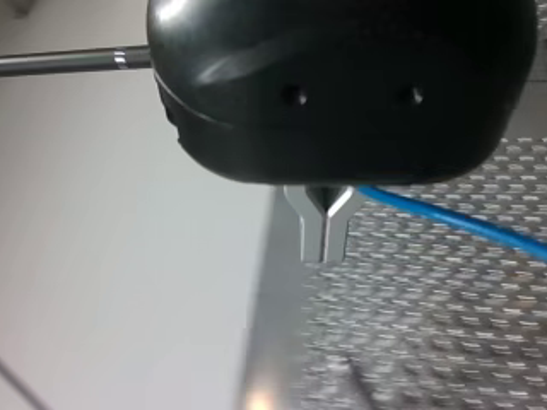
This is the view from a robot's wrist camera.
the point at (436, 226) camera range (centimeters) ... 43.1
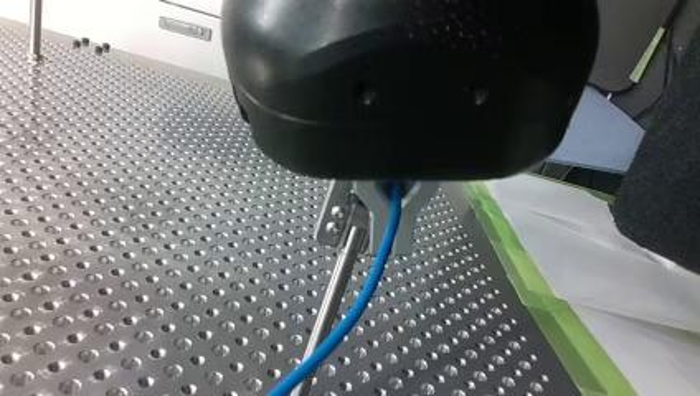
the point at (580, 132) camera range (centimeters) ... 101.4
